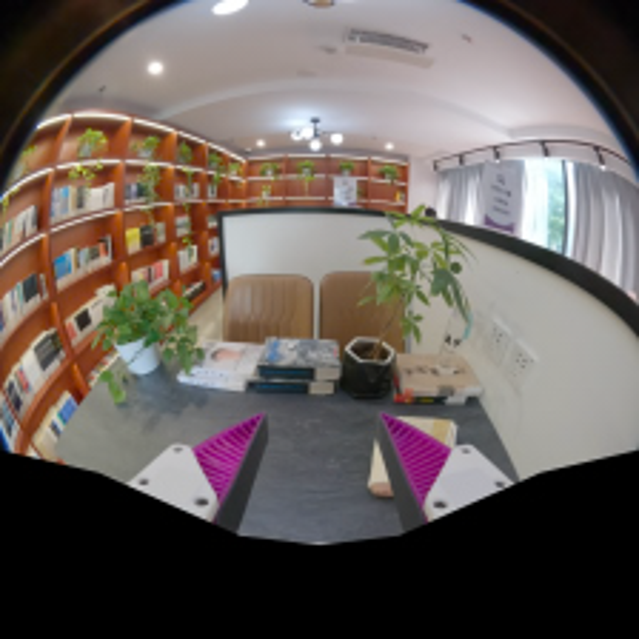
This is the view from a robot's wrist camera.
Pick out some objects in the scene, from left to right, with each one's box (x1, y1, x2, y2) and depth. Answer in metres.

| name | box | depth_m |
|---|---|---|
| potted plant | [91, 280, 203, 402] | 0.569 |
| white plant pot | [114, 339, 160, 374] | 0.612 |
| potted plant | [131, 137, 160, 160] | 1.480 |
| potted plant | [177, 143, 194, 165] | 2.098 |
| brown wooden chair | [223, 274, 314, 342] | 1.114 |
| potted plant | [260, 163, 280, 180] | 4.206 |
| potted plant | [297, 160, 314, 194] | 4.199 |
| brown wooden chair | [320, 271, 405, 354] | 1.148 |
| potted plant | [339, 160, 354, 177] | 4.135 |
| beige book | [368, 416, 456, 496] | 0.443 |
| potted plant | [379, 165, 399, 183] | 4.074 |
| white curtain | [436, 165, 482, 225] | 3.209 |

